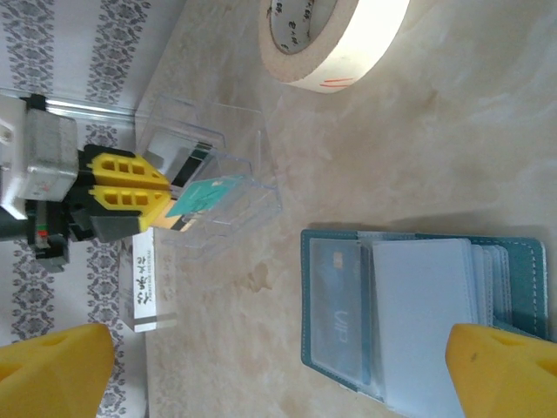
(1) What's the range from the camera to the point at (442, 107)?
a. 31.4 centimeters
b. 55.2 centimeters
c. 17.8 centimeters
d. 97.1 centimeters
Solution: c
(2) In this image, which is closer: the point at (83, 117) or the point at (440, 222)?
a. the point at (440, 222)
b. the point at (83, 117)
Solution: a
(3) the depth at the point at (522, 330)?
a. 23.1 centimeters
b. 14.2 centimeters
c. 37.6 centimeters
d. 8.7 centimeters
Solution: b
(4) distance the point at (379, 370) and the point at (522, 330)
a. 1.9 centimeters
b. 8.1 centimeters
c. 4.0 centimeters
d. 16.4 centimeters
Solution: b
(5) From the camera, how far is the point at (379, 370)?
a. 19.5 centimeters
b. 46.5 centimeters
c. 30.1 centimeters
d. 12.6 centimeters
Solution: a
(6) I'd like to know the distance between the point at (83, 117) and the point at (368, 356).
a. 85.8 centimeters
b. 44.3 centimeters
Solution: a
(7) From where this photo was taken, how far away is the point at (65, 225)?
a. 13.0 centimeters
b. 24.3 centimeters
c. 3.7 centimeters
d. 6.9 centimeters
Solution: b
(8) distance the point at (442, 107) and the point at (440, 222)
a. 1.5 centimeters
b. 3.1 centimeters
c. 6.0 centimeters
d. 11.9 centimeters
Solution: c
